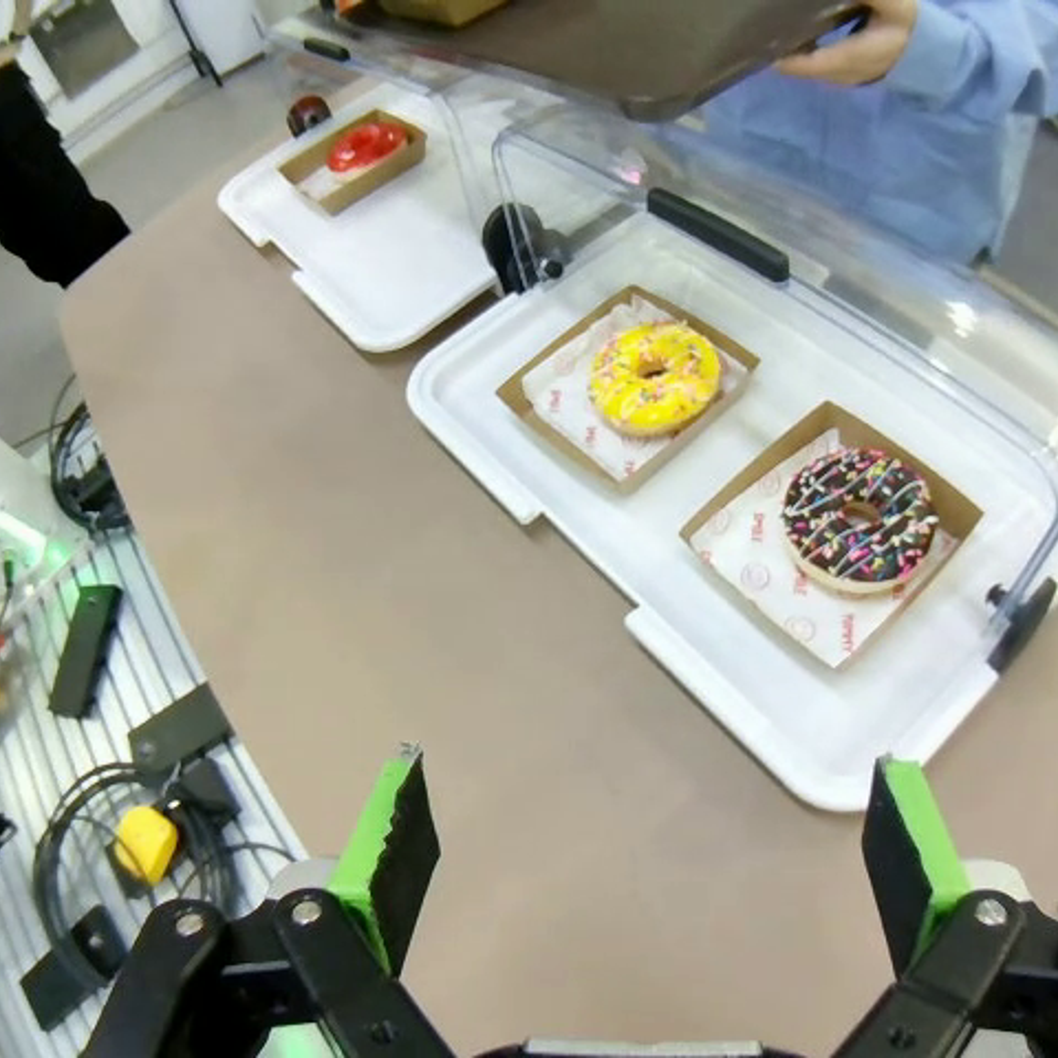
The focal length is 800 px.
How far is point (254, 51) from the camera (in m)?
3.260
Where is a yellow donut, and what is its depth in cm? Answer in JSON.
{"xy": [655, 375], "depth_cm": 55.2}
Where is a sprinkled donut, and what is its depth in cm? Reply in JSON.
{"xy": [860, 519], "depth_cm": 45.6}
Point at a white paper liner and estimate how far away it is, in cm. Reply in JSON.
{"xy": [743, 545], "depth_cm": 49.8}
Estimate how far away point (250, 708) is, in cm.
51.0
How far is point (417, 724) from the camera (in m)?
0.485
